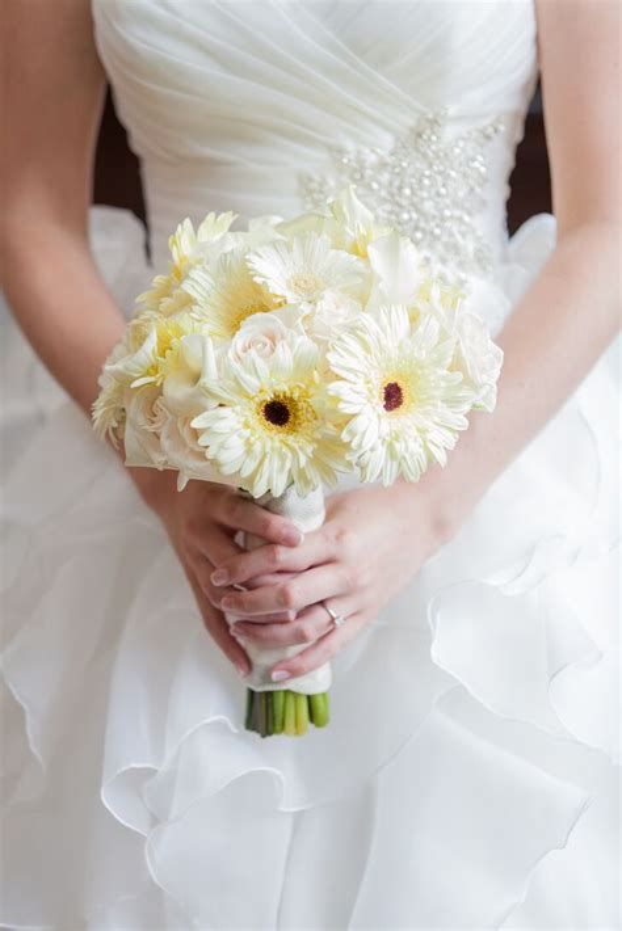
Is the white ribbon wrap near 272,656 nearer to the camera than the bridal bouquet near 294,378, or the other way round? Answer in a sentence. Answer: Between the bridal bouquet near 294,378 and the white ribbon wrap near 272,656, the one closer to the camera is the bridal bouquet.
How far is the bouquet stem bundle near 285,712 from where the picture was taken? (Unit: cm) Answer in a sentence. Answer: The estimated depth of the bouquet stem bundle near 285,712 from the camera is 104.6 centimetres.
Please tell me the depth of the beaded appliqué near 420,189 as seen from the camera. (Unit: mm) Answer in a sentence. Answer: The z-distance from the camera to the beaded appliqué near 420,189 is 1192 millimetres.
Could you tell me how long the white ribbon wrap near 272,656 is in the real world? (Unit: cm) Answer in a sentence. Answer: The real-world length of the white ribbon wrap near 272,656 comes to approximately 12.4 centimetres.
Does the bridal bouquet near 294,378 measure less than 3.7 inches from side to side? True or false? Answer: false
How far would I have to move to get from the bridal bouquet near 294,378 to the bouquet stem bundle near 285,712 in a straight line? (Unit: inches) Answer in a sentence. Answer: The straight-line distance between the bridal bouquet near 294,378 and the bouquet stem bundle near 285,712 is 10.6 inches.
